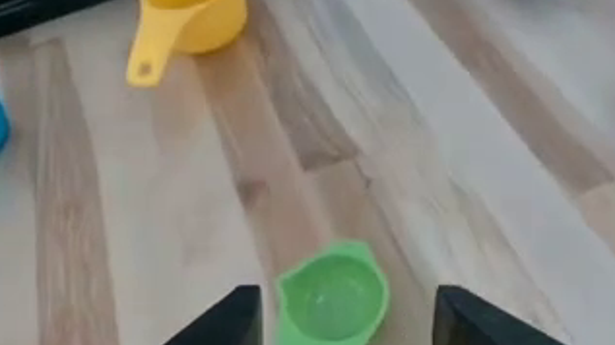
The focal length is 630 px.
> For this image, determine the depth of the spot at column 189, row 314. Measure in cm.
34.4 cm or so.
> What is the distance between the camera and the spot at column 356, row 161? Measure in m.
About 0.400 m.
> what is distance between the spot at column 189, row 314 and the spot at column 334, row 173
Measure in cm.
Estimated: 12.5 cm.
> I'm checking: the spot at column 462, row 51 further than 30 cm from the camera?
Yes
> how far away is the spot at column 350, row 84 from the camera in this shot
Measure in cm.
Maybe 45.2 cm.
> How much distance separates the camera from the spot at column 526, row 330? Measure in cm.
The depth is 8.6 cm.
